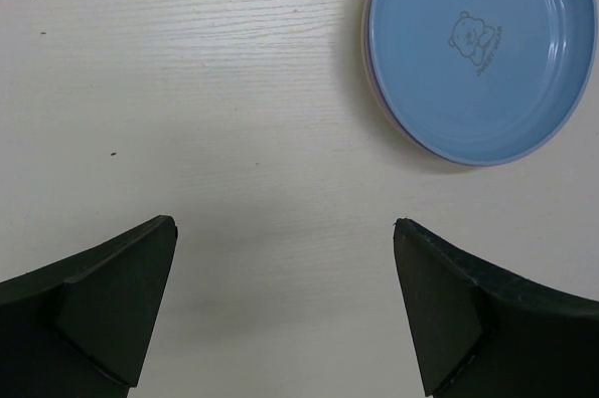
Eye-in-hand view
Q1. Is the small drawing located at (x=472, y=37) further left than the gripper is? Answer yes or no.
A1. No.

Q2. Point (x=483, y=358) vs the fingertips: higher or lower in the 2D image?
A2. Lower.

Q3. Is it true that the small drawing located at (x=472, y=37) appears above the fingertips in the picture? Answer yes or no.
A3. Yes.

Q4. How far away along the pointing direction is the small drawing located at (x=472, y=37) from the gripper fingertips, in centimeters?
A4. Roughly 20.9 cm.

